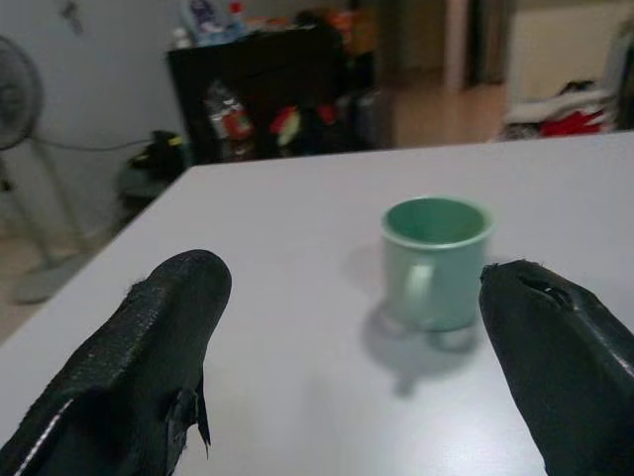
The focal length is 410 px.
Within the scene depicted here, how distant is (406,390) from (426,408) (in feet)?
0.059

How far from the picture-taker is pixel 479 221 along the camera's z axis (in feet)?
0.957

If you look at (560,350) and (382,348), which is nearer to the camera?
(560,350)

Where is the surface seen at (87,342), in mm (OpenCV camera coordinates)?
(-38, 17, 66)

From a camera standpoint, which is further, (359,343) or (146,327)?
(359,343)

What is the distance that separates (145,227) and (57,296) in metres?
0.146

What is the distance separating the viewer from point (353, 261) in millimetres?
400

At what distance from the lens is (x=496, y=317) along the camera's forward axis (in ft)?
0.304

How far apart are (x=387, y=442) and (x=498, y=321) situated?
0.601ft

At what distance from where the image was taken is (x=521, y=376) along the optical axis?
0.269 ft

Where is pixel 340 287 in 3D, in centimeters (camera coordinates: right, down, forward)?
(2.0, 4.4, 37.1)

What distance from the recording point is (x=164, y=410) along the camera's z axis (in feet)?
0.217

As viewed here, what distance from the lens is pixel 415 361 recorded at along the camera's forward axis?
0.954 feet

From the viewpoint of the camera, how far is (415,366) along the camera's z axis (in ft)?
0.943

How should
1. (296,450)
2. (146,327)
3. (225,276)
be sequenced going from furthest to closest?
1. (296,450)
2. (225,276)
3. (146,327)

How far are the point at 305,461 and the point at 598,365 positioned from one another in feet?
0.703

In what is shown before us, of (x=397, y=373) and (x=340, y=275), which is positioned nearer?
(x=397, y=373)

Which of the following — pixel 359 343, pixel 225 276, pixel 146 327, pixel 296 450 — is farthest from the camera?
pixel 359 343

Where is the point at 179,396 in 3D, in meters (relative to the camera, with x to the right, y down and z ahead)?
(-0.024, 0.028, 0.070)

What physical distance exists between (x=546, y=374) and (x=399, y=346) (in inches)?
9.34

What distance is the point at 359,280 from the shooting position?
375mm

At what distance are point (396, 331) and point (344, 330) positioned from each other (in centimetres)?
4.2

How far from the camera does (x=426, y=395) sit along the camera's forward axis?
266 millimetres
